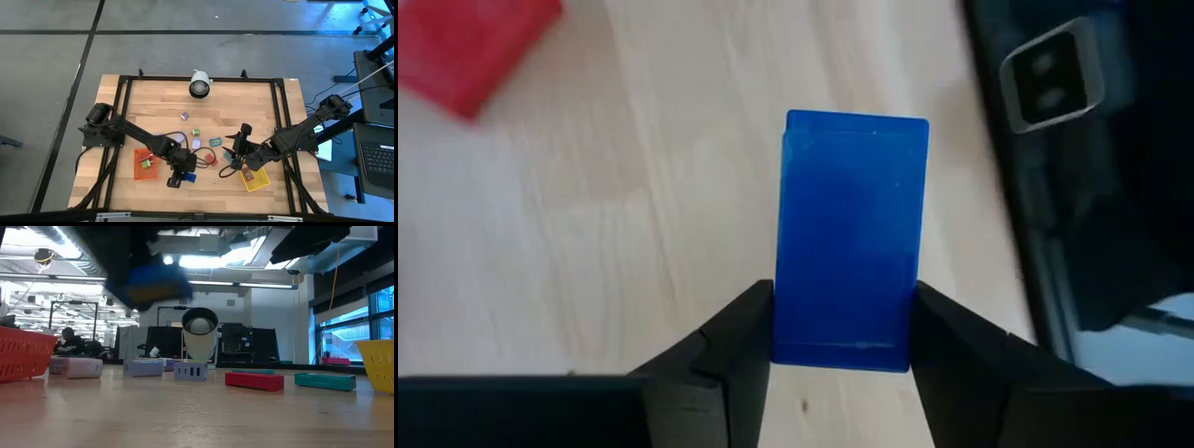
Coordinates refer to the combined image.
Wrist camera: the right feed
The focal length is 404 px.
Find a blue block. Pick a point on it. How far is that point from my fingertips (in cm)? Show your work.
Where the fingertips would meet: pixel (837, 298), depth ~ 11.0 cm
Blue block: pixel (849, 237), depth ~ 9.6 cm
Forward = object depth - fingertip depth = 9.6 - 11.0 = -1.4 cm
Right of the fingertips ~ 0.2 cm
Down from the fingertips ~ -1.7 cm
Distance = sqrt(forward**2 + right**2 + down**2) = sqrt((-1.4)**2 + 0.2**2 + (-1.7)**2) = 2.2 cm
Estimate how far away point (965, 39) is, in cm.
22.8
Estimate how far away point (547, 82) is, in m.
0.162
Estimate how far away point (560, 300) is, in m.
0.159
